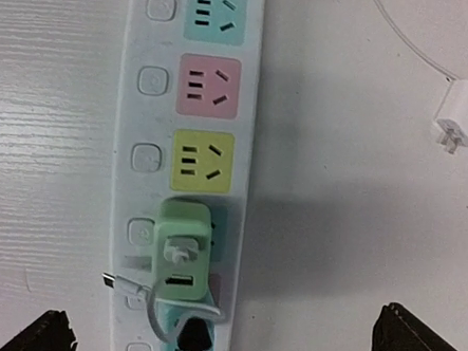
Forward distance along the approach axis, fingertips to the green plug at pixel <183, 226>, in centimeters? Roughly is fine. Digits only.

7

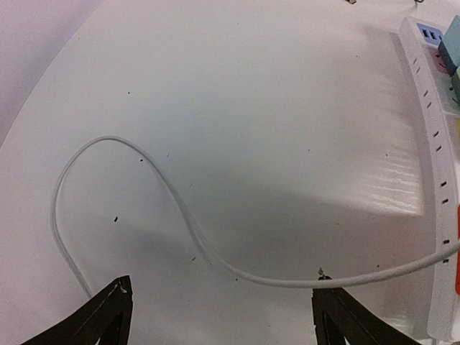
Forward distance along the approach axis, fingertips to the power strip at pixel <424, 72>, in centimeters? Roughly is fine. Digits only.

11

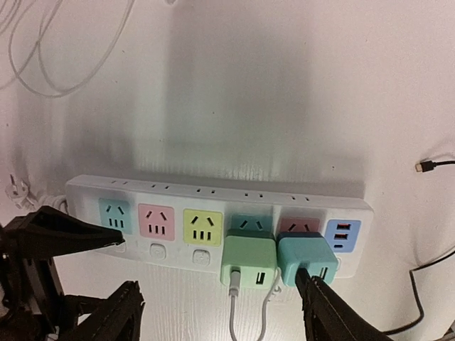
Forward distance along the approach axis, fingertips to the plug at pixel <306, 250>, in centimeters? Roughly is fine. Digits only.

6

